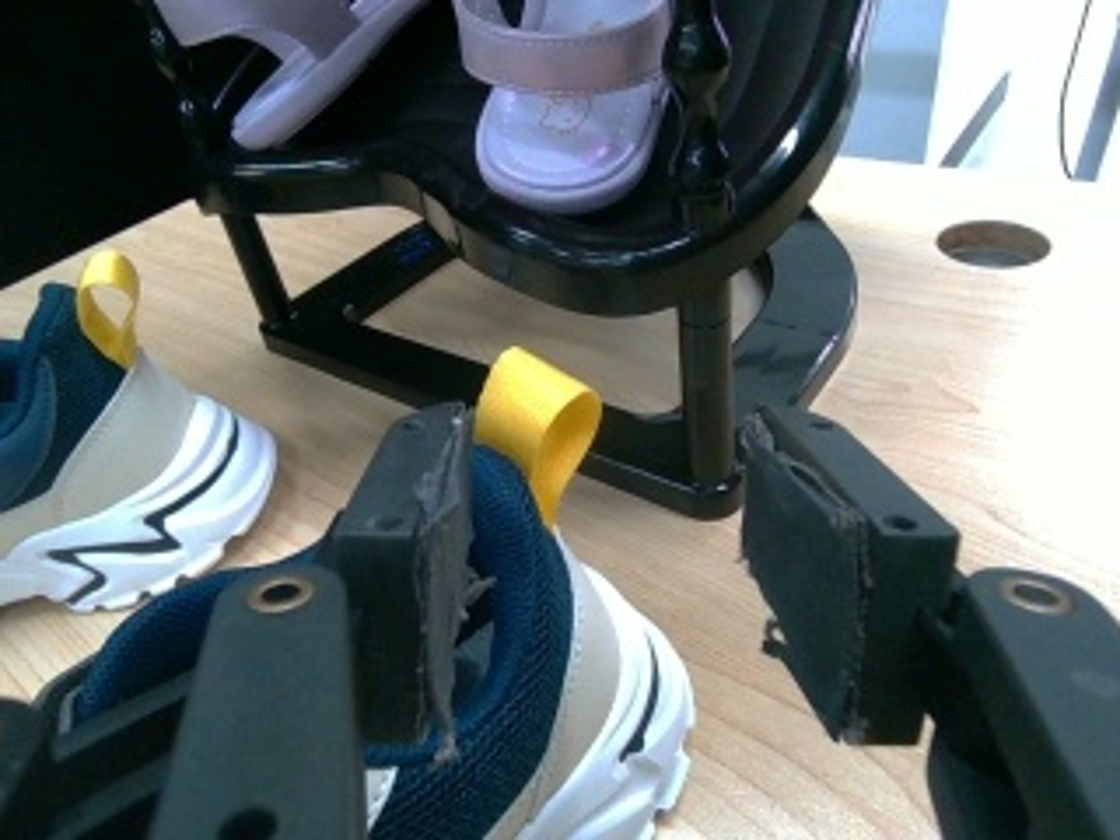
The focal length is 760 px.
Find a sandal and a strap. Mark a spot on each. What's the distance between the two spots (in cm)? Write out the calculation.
Sandal: pixel (568, 64), depth ≈ 18.3 cm
Strap: pixel (537, 418), depth ≈ 14.9 cm
Difference across the image ≈ 8.6 cm
Depth difference = 18.3 - 14.9 = 3.4 cm
Straight-line distance = √(difference across the image² + depth difference²) = √(8.6² + 3.4²) = 9.2 cm
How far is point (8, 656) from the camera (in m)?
0.264
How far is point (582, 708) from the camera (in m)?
0.164
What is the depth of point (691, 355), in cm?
23.1
